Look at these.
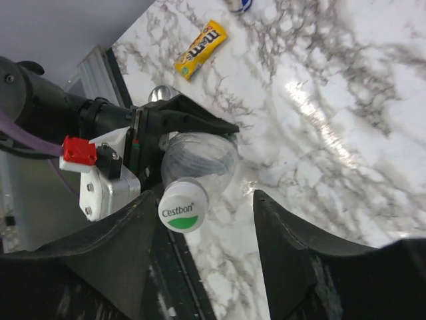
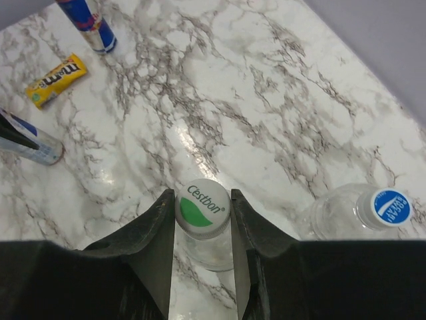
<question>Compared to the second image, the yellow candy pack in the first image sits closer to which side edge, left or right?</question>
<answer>right</answer>
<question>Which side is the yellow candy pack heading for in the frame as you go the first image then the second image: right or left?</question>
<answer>left</answer>
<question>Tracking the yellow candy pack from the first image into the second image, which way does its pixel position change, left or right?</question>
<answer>left</answer>
